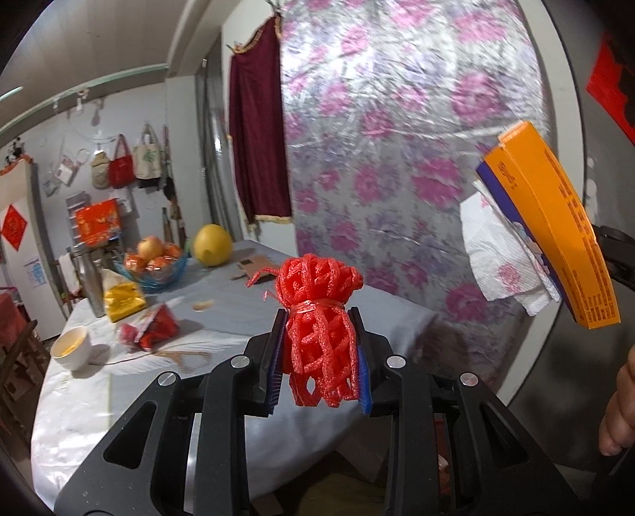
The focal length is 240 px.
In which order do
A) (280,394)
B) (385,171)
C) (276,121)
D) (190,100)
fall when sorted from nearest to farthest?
(280,394) → (385,171) → (276,121) → (190,100)

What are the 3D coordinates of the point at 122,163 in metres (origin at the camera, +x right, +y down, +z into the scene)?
(-1.898, -0.879, 1.670)

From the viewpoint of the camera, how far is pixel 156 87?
5.493ft

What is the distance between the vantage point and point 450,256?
18.97 inches

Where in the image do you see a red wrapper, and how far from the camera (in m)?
(152, 328), 0.369 m

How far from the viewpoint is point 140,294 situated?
507 millimetres

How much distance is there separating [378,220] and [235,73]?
1172 millimetres

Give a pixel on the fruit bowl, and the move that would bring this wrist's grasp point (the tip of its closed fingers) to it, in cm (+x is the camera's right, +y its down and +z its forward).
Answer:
[154,266], offset (-45.6, -0.1, 44.1)

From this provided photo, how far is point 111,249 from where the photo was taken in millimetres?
1595

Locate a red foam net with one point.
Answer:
[317, 318]

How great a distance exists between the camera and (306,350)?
0.09 meters

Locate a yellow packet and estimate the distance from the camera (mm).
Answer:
(123, 298), 480 mm

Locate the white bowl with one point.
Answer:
[71, 347]

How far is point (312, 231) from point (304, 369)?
2.616 feet

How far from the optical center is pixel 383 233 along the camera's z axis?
63.1 cm

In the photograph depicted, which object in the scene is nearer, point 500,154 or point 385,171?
point 500,154

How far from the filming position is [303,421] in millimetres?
242

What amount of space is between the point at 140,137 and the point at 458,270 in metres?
2.76

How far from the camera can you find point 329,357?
8.6 cm

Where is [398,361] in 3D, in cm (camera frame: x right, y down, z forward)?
(2.8, 3.8, 7.7)

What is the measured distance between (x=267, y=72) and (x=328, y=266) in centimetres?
100.3

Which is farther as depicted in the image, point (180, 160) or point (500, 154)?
point (180, 160)

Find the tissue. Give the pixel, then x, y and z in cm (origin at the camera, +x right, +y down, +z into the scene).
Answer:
(500,258), at (11.2, 0.3, 12.1)
